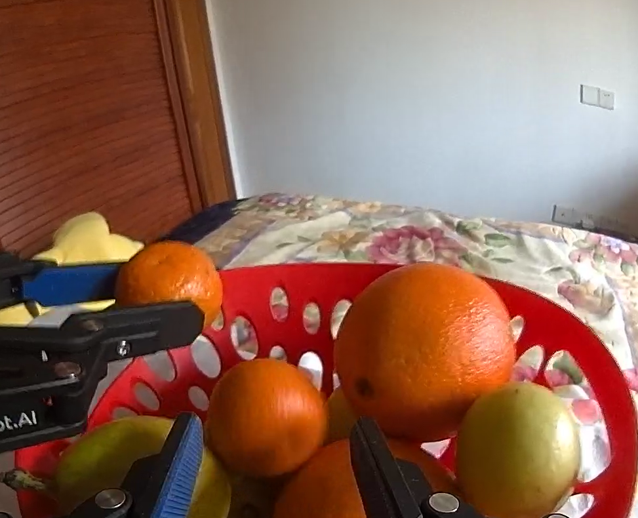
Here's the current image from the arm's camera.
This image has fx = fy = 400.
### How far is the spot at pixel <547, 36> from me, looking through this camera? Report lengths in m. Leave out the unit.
1.35

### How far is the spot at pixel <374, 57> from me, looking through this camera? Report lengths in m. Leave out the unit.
1.73

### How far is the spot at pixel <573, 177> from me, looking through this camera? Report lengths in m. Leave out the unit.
1.58

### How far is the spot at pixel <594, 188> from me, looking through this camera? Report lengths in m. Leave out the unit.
1.55

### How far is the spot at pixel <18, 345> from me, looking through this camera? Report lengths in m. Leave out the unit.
0.09

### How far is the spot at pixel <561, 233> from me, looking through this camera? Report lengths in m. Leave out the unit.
1.04

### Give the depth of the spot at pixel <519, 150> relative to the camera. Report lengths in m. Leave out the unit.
1.65

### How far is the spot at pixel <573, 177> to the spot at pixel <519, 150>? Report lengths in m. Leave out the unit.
0.29

